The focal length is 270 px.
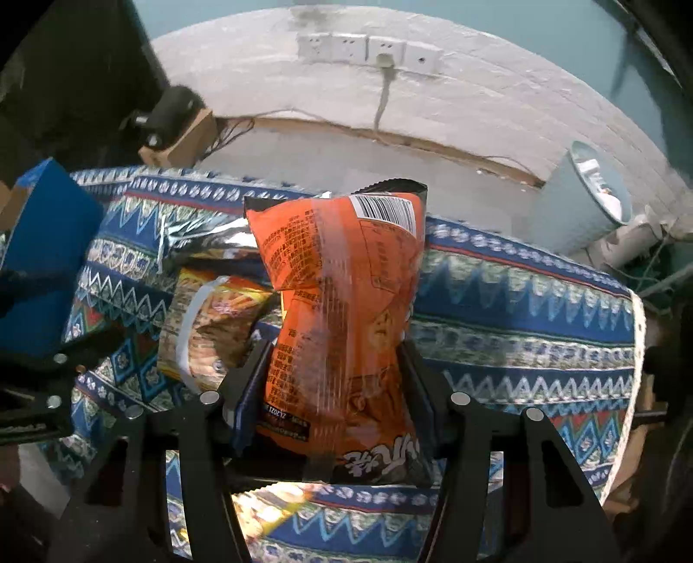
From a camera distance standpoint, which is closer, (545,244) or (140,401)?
(140,401)

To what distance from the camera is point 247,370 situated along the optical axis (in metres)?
0.086

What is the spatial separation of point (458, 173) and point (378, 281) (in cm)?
73.5

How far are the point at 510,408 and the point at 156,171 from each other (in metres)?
0.391

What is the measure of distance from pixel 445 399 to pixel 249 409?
0.062 m

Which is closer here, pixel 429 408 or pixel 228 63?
pixel 429 408

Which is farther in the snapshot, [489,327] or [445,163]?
[445,163]

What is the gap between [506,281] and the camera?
6.77 inches

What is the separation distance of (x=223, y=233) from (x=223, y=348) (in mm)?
79

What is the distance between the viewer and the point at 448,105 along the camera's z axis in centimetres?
53.1

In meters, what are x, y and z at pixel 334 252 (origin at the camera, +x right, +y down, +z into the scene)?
(0.000, -0.010, 0.095)

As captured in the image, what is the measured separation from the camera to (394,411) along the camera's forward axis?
0.088 m

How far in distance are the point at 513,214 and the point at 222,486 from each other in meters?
0.829

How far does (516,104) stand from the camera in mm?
437

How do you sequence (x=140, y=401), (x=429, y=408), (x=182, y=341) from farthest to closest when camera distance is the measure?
(x=140, y=401), (x=182, y=341), (x=429, y=408)

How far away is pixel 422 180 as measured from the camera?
2.191ft

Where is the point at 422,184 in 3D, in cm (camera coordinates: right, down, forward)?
(4.9, -5.5, 14.0)

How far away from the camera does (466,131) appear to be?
1.915ft

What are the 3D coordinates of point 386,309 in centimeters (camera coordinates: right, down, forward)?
(1.9, 1.1, 9.6)

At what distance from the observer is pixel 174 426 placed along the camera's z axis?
6.2cm

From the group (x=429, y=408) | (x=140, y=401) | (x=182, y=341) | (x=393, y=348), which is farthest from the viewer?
(x=140, y=401)

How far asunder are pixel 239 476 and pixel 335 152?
77.1 cm

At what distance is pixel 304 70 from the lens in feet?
1.773
